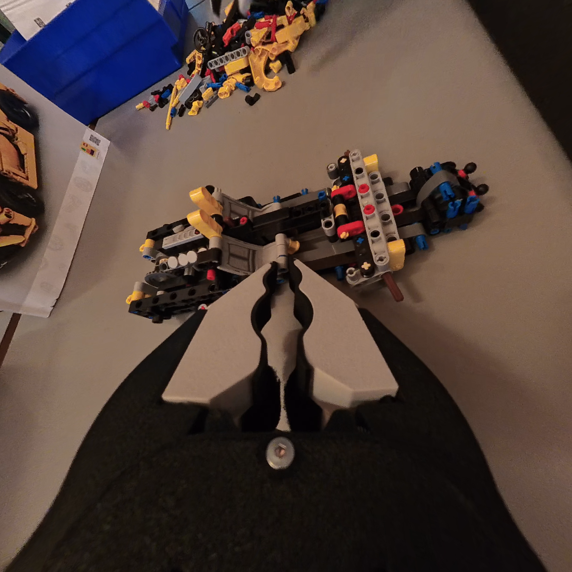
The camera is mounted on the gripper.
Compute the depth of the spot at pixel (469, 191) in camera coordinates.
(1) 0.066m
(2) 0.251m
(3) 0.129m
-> (3)
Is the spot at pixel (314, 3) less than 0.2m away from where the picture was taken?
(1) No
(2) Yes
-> (1)
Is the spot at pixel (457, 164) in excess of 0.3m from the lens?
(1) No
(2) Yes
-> (1)
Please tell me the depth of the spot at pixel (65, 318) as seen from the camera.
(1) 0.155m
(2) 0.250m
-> (2)
